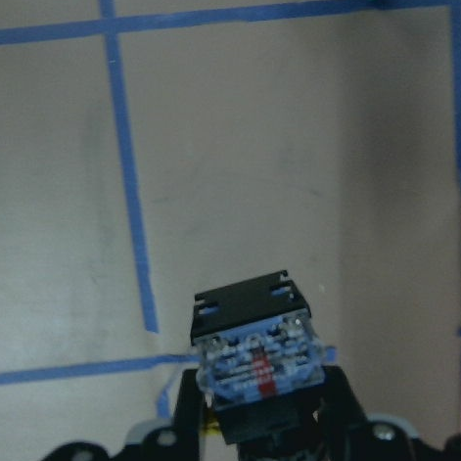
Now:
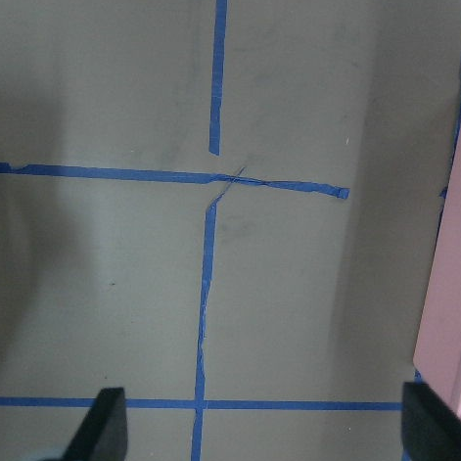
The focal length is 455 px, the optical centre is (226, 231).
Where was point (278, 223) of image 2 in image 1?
hidden
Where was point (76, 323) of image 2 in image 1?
out of view
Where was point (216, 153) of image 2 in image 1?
[154, 329]
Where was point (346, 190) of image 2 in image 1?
[332, 349]
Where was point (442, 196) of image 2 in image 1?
[460, 336]
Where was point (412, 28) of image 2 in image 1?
[383, 134]
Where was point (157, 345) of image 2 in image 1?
out of view
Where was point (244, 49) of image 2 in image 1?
[166, 199]
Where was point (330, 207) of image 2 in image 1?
hidden
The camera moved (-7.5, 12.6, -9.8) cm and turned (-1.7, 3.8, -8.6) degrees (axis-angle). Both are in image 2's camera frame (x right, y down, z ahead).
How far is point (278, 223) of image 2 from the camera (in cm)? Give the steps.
Match in image 1: hidden, so can't triangulate
Depth by eye ≈ 44.6 cm
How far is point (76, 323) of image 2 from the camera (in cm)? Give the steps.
Match in image 1: out of view, so can't triangulate
Depth by eye ≈ 45.0 cm
